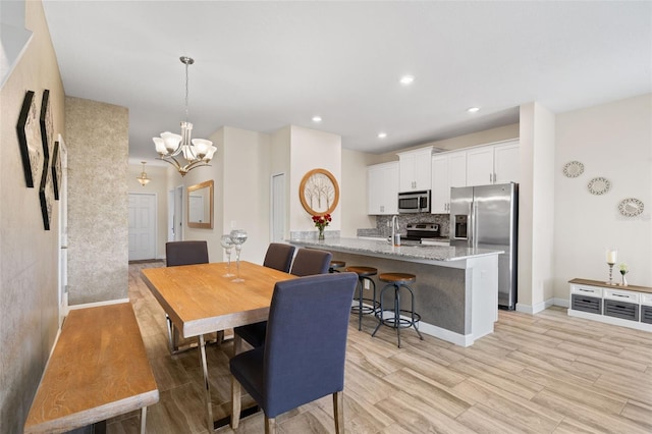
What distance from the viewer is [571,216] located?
421 cm

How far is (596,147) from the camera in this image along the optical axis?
3984 millimetres

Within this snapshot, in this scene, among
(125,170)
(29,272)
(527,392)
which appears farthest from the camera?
(125,170)

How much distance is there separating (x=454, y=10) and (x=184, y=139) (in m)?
2.49

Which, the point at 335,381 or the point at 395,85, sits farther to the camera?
the point at 395,85

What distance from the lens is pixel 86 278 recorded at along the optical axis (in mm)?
3885

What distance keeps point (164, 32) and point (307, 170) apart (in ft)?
9.31

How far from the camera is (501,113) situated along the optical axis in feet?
14.1

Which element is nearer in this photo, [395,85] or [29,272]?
[29,272]

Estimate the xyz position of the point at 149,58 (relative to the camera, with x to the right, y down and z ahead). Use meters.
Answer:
(-1.60, -1.43, 2.83)

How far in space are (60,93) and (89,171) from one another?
98 cm

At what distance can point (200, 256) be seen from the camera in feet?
10.9

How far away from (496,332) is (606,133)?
114 inches

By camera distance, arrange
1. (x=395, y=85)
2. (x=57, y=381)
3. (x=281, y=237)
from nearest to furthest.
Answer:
(x=57, y=381) → (x=395, y=85) → (x=281, y=237)

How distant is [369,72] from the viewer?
3100 millimetres

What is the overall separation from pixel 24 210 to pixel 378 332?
2.96 metres

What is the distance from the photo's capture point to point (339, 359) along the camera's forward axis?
155 cm

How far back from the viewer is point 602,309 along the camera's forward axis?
3.67m

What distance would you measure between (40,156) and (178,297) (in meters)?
1.34

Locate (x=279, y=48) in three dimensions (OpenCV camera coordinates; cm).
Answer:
(-40, -144, 266)

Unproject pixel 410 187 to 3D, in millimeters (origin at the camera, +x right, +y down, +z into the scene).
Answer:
(1567, -541, 5824)

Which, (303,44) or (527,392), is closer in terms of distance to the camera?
(527,392)

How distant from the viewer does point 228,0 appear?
2094 mm
